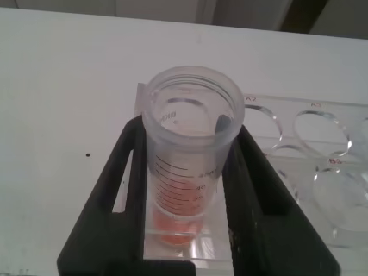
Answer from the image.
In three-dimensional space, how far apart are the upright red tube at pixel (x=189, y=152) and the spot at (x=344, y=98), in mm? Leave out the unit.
224
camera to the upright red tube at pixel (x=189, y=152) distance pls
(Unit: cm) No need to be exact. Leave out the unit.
10
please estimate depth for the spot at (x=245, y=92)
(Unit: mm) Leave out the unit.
254
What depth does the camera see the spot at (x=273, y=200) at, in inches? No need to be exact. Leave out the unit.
4
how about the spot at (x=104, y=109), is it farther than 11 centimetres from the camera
Yep
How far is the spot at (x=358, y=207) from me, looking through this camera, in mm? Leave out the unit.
190
